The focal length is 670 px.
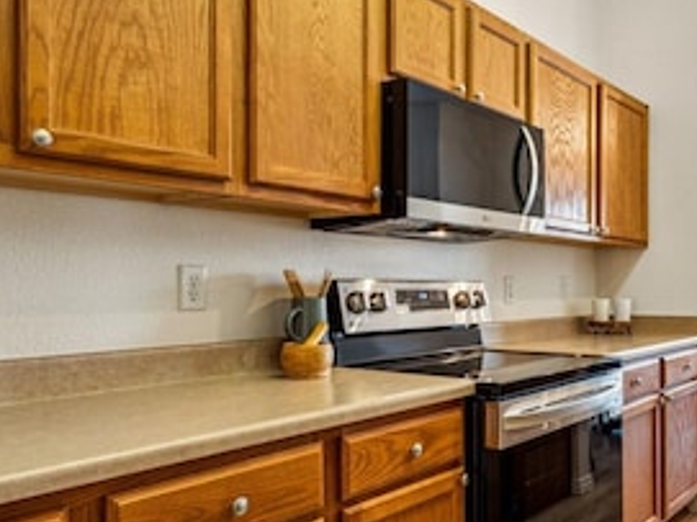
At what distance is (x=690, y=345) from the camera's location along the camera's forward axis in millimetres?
2841

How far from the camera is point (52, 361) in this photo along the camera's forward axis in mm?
1682

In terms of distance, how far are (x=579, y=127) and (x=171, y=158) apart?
6.26ft

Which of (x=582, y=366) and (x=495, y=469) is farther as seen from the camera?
(x=582, y=366)

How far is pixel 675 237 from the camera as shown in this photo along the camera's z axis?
10.3ft

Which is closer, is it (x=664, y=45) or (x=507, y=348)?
(x=507, y=348)

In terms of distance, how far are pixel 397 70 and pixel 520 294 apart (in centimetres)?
135

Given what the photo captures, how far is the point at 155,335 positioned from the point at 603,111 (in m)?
2.18

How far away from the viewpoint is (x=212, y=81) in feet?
5.40

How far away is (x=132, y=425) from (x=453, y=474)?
0.73 m

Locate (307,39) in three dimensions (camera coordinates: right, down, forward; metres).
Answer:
(-0.08, -0.57, 1.83)

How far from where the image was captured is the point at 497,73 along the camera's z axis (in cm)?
246

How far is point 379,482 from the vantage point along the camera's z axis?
4.82 feet

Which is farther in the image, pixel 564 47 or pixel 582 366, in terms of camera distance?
pixel 564 47

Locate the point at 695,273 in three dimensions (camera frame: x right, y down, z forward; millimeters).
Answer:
(1725, 62, 3052)

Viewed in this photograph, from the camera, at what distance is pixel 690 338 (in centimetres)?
292

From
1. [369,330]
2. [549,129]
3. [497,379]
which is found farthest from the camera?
[549,129]

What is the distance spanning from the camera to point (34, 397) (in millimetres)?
1642

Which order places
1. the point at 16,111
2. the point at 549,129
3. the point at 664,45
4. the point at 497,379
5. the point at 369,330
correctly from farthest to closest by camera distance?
the point at 664,45 → the point at 549,129 → the point at 369,330 → the point at 497,379 → the point at 16,111

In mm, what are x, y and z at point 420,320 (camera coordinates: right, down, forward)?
(268, 210, 2358)

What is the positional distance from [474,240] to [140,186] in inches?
56.6

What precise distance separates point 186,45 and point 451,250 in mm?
1357

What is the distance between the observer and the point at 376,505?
57.3 inches
